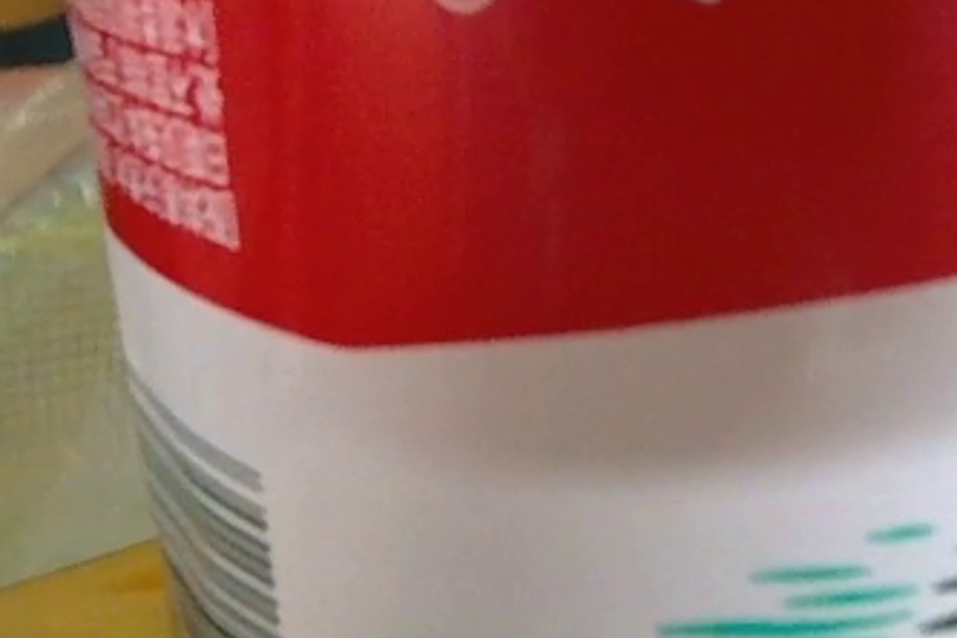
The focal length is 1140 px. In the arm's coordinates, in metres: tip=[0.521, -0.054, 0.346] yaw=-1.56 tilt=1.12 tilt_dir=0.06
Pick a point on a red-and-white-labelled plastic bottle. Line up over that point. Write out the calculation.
Red-and-white-labelled plastic bottle: at (688, 44)
Going straight down, the gripper lands at: (640, 578)
Error right in the image ≈ 0.007 m
Error up in the image ≈ 0.003 m
Image right, in the arm's axes = (cos(yaw), sin(yaw)) = (cos(-1.56), sin(-1.56)) = (0.011, -1.000)
Image up, in the arm's axes = (-sin(yaw), cos(yaw)) = (1.000, 0.011)
Move = error right × image right + error up × image up = 0.007 × (0.011, -1.000) + 0.003 × (1.000, 0.011) = (0.003, -0.007) m
Goal = tip + move = (0.521, -0.054) + (0.003, -0.007) = (0.524, -0.061) m
Distance to move = √(0.003² + (-0.007)²) = 0.008 m
Lined up before moving (within 0.02 m)? 0.008 < 0.02, so yes
